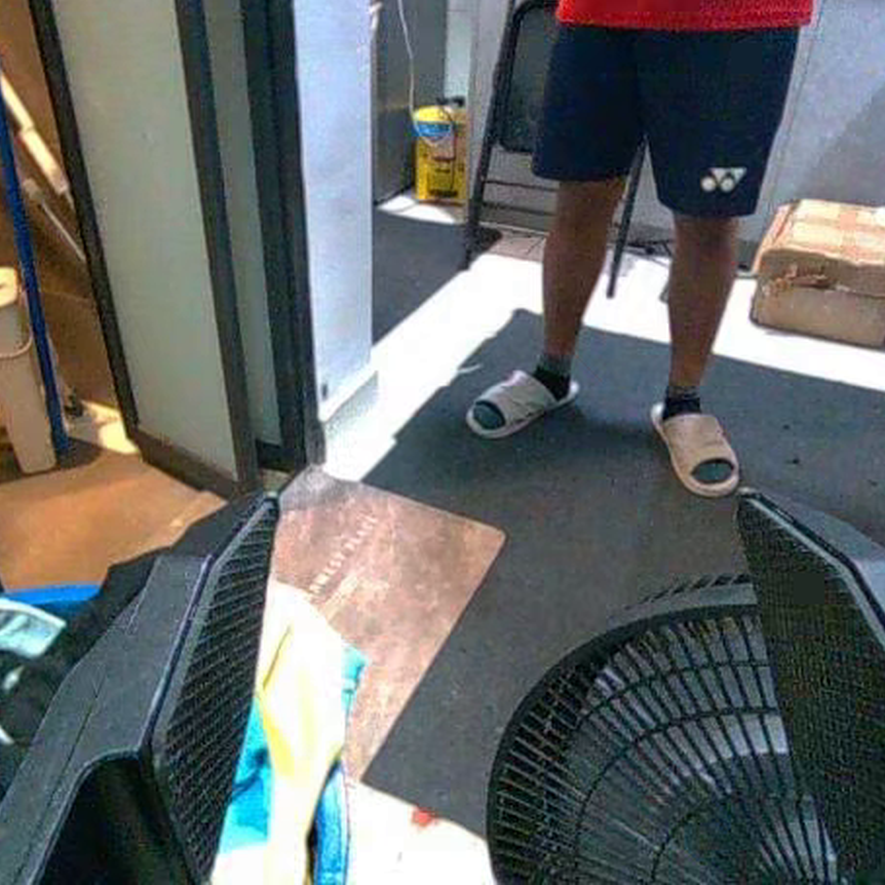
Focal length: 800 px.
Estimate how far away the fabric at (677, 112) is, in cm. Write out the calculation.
True span: about 33.7 cm
Endpoints: (547, 91), (776, 128)
Span in the image = sqrt((776 - 547)^2 + (128 - 91)^2) = 232 px
Distance = focal length * true span / span in the image = 800 * 33.7 / 232 = 116.2 cm
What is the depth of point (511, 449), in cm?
141.9
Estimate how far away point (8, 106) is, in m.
1.25
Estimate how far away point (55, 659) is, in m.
0.42
